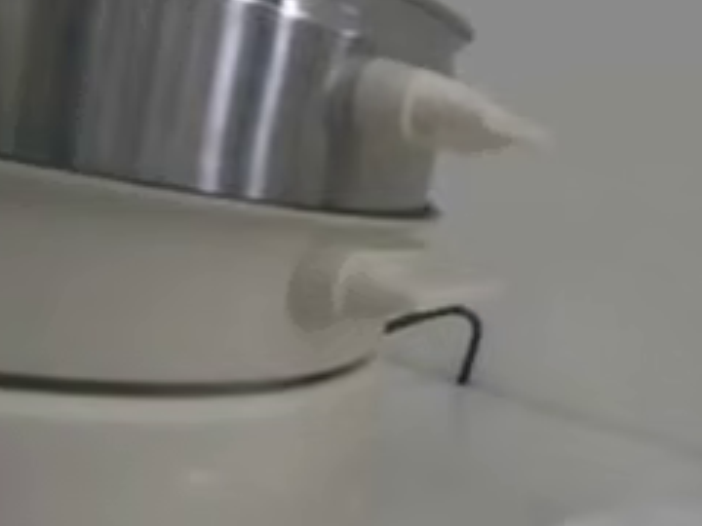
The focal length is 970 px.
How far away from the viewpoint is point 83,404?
28.9 centimetres

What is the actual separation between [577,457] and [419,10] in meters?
0.349

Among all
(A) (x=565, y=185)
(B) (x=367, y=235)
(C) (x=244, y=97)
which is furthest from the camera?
(A) (x=565, y=185)

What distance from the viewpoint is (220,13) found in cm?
27.9

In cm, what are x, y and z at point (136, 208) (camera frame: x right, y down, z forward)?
(-5.5, -1.4, 28.1)

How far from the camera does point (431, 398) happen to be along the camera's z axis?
2.175ft

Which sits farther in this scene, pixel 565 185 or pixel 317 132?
pixel 565 185

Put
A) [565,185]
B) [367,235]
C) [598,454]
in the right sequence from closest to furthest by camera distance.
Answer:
[367,235], [598,454], [565,185]

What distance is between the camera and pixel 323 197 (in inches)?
12.16

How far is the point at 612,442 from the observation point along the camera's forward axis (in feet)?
2.059

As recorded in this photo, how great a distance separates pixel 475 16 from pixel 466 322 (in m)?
0.214

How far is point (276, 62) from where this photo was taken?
0.950 feet

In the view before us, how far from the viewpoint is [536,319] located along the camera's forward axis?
68.2 centimetres

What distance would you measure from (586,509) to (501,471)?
0.190ft

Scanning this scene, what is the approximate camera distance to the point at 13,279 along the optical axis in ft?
0.912

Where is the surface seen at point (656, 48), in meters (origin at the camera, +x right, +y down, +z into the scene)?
(0.204, -0.145, 0.635)

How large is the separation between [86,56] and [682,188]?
465 millimetres

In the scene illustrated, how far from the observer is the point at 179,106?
0.917 feet

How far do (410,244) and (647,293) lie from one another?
348mm

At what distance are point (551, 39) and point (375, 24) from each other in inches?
14.91

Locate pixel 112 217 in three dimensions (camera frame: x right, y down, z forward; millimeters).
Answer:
(-61, -11, 280)

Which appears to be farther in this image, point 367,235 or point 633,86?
point 633,86

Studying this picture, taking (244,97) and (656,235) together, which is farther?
(656,235)
